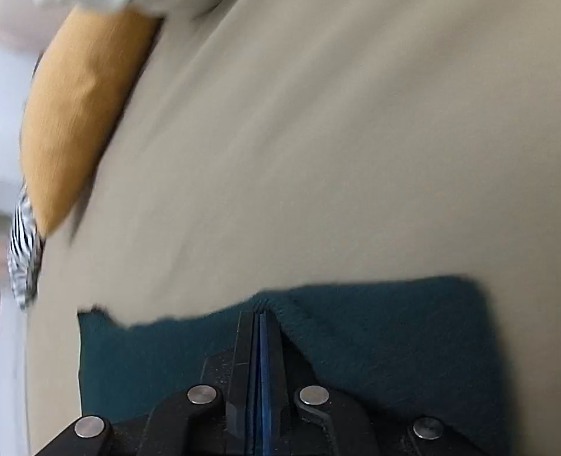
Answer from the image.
(1) Which has more distance from the camera: the surface at (x=54, y=155) or the surface at (x=380, y=47)? Use a full sentence.
Solution: Ranking the surface at (x=380, y=47) and the surface at (x=54, y=155) by depth, the farther comes out as the surface at (x=54, y=155).
(2) Which has more distance from the camera: the surface at (x=555, y=161) or the surface at (x=380, y=68)? Use a full sentence.
Solution: Ranking the surface at (x=380, y=68) and the surface at (x=555, y=161) by depth, the farther comes out as the surface at (x=380, y=68).
(3) Which has more distance from the camera: the surface at (x=449, y=304) or the surface at (x=92, y=116)? Use a full sentence.
Solution: Ranking the surface at (x=92, y=116) and the surface at (x=449, y=304) by depth, the farther comes out as the surface at (x=92, y=116).
(4) What's the depth to the surface at (x=410, y=50)? Measure in centimetres. Tell me briefly.
Solution: The surface at (x=410, y=50) sits 12.4 cm from the camera.
